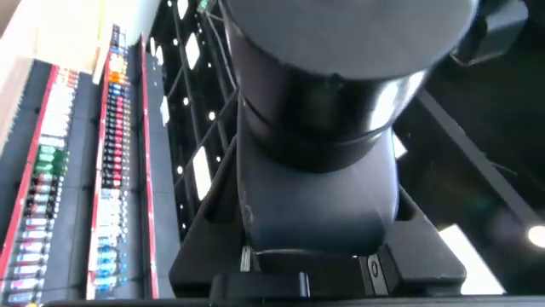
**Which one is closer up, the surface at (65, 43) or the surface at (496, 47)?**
The surface at (496, 47)

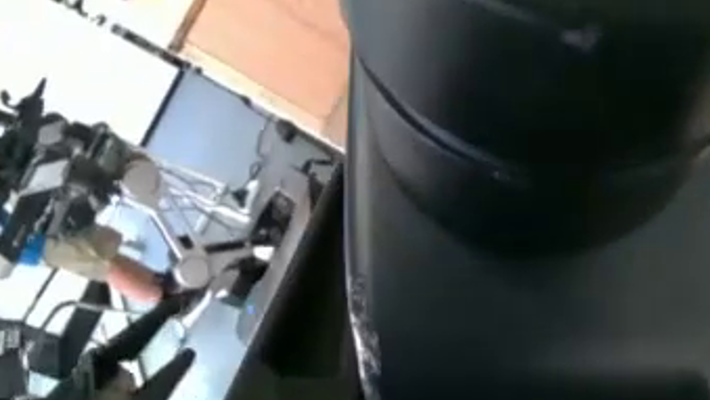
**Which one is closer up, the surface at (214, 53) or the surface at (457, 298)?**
The surface at (457, 298)

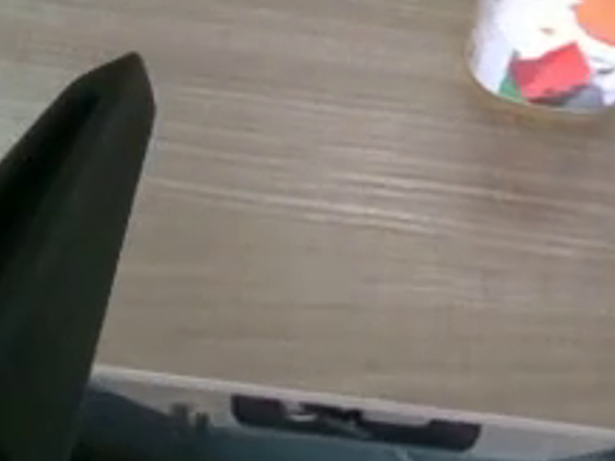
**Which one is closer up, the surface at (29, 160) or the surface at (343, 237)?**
The surface at (29, 160)

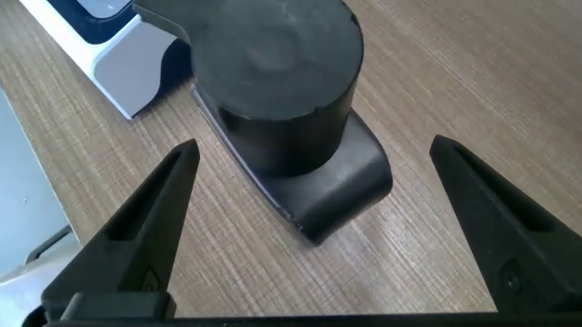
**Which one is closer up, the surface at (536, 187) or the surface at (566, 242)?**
The surface at (566, 242)

